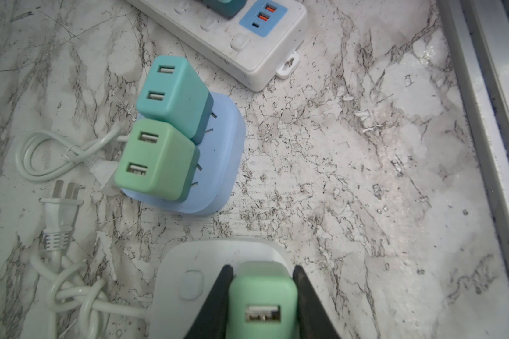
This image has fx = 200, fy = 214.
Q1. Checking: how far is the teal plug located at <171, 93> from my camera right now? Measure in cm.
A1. Its depth is about 12.0 cm.

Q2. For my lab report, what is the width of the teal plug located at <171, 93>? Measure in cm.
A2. My estimate is 4.7 cm.

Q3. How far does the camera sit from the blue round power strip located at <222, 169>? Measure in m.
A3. I'd estimate 0.152 m.

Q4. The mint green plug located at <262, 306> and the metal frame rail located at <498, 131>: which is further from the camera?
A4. The metal frame rail is deeper.

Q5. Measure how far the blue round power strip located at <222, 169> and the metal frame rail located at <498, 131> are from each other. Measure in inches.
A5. 8.1 in

